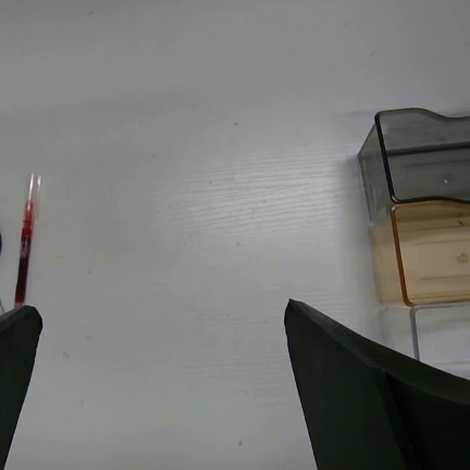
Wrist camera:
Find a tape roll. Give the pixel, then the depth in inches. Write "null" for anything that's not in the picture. null
Do you have the containers in sight? Yes.
